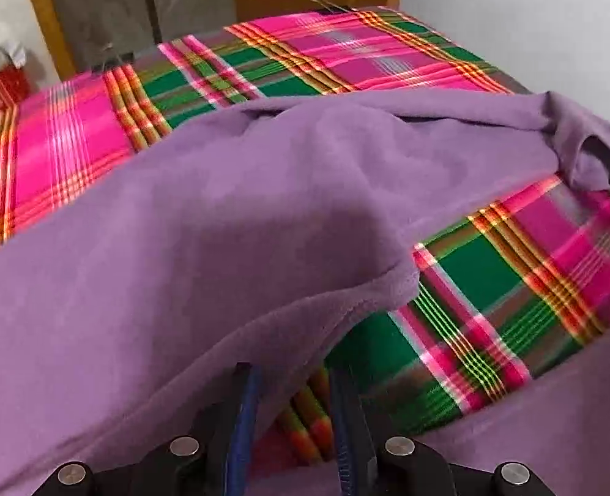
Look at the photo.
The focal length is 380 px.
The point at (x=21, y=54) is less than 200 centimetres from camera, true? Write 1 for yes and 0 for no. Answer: 1
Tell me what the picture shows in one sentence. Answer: Soft purple fabric is spread over a pink, green and yellow plaid cloth, with the dark jaws of a gripper visible at the bottom.
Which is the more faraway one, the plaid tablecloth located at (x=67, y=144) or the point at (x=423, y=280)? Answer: The plaid tablecloth located at (x=67, y=144) is the more distant one.
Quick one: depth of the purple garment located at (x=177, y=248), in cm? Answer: Depth: 18.1 centimetres.
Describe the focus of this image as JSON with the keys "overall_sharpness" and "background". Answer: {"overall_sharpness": "somewhat soft", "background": "blurry"}
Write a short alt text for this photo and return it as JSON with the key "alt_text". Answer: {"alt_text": "Purple fabric lying on a brightly coloured plaid cloth, with dark gripper jaws at the bottom edge"}
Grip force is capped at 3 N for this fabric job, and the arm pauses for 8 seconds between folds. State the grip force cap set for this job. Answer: 3 N
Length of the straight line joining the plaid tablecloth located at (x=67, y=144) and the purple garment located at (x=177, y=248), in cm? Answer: About 16.7 centimetres, straight-line.
